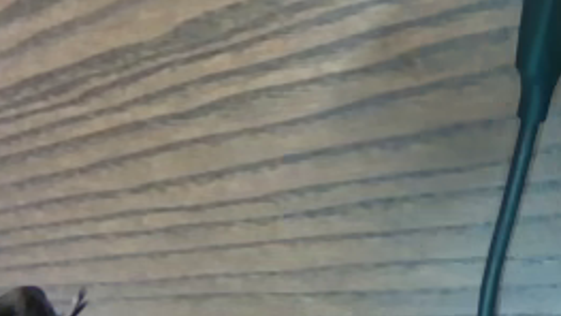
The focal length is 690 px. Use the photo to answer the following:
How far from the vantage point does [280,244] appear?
0.673 ft

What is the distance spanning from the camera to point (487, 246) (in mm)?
171

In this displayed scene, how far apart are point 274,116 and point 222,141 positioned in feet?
0.065

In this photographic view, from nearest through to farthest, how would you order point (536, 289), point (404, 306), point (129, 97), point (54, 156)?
point (536, 289), point (404, 306), point (129, 97), point (54, 156)

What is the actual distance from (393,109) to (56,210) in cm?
12.9

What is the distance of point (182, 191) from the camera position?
21.6cm

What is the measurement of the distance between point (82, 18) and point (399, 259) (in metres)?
0.115

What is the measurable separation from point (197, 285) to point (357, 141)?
7.8cm

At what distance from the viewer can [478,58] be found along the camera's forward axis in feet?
0.505

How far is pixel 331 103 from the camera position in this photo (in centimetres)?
17.9

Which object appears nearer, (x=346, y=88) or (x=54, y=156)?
(x=346, y=88)

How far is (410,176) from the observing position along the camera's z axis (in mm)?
175

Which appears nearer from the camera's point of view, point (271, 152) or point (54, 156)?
point (271, 152)

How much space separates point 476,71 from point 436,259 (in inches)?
2.07

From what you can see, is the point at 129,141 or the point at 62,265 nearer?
the point at 129,141

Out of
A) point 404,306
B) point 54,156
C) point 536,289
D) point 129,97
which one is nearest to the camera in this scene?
point 536,289

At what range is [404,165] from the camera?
0.175 metres

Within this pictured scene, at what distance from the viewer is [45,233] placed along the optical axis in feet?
0.835

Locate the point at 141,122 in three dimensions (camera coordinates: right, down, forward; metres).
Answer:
(-0.039, -0.011, 0.215)

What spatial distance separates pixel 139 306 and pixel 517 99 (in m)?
0.147

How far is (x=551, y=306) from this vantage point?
16.8cm

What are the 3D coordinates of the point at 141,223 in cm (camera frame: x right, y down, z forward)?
(-4.1, 1.9, 23.0)

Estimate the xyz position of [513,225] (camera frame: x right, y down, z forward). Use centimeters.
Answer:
(5.7, 1.7, 16.5)
